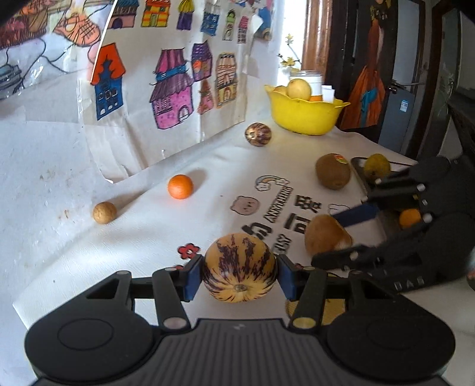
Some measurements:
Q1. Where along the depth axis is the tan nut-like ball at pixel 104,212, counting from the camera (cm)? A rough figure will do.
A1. It's about 21cm away.

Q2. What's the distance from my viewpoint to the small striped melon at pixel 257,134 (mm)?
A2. About 409mm from the camera.

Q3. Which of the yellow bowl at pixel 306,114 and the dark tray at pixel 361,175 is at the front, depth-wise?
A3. That's the dark tray.

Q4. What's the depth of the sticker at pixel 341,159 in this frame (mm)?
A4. 304mm.

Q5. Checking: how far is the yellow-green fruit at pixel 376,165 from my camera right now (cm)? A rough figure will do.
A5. 32cm from the camera.

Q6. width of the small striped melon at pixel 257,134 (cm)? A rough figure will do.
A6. Roughly 5cm.

